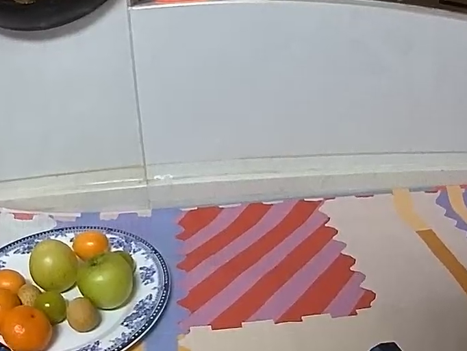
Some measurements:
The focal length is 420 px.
One statement says the green apple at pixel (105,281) is right of the image centre; another says it is left. Which should be accepted, the second or the first?
The second
The green apple should sit in the middle of the final image. Adding canvas is not allowed, only trimming: which side, left or right?
Right
